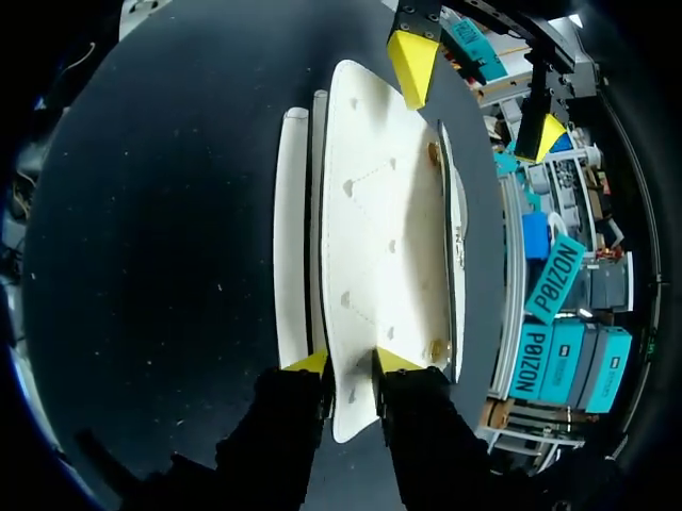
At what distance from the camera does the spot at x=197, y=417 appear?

Estimated at 0.086 metres.

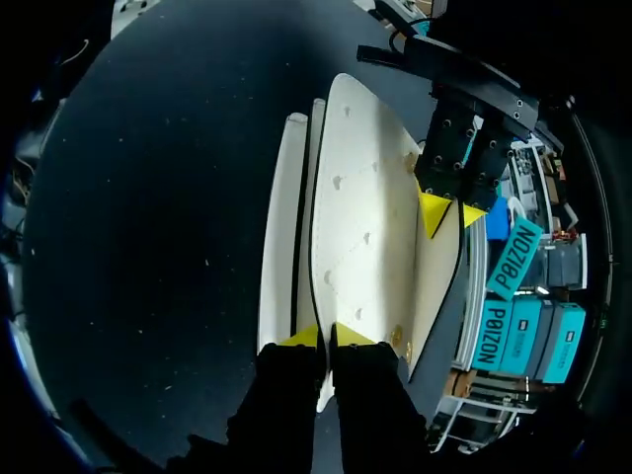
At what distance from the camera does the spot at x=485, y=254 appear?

Estimated at 0.720 metres.

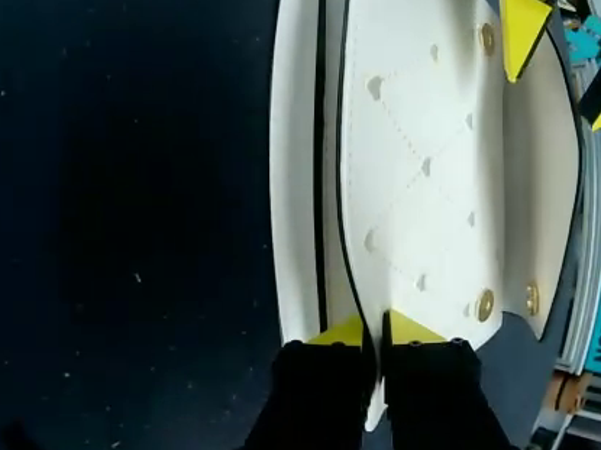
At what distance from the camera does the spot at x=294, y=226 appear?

Estimated at 0.132 metres.

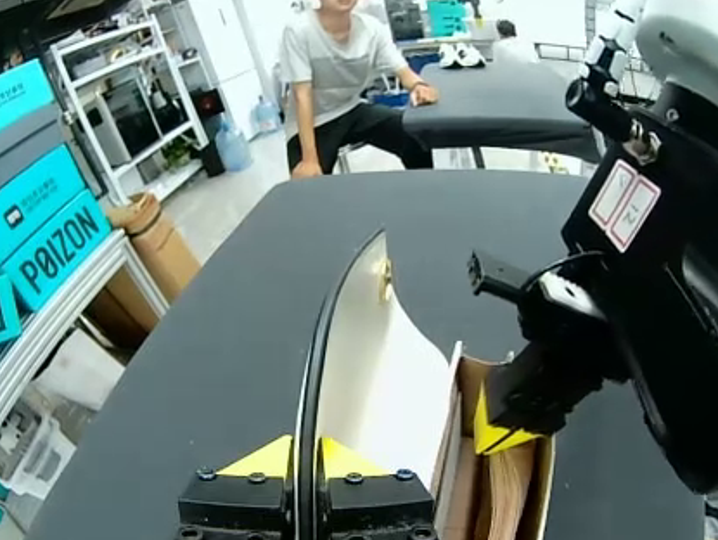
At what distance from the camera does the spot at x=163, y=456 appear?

Estimated at 0.304 metres.

